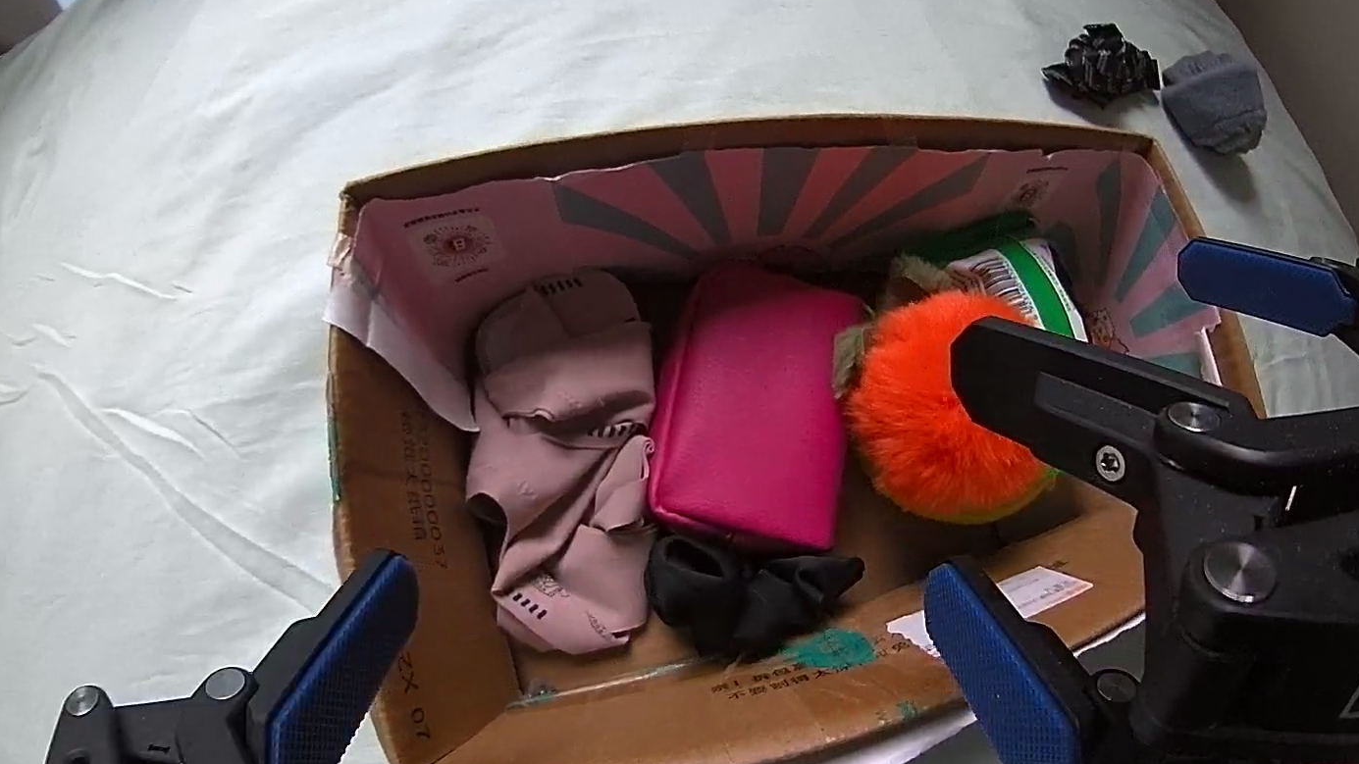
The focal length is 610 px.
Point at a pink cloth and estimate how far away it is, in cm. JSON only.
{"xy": [555, 453], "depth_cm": 20.1}
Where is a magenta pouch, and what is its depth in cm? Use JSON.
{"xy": [753, 402], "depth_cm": 19.8}
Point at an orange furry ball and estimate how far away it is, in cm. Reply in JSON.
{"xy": [927, 424], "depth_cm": 16.4}
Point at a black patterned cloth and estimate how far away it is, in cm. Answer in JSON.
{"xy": [1100, 65], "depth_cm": 26.4}
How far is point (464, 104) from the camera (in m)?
0.272
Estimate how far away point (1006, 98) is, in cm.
29.0
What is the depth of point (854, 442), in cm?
18.9
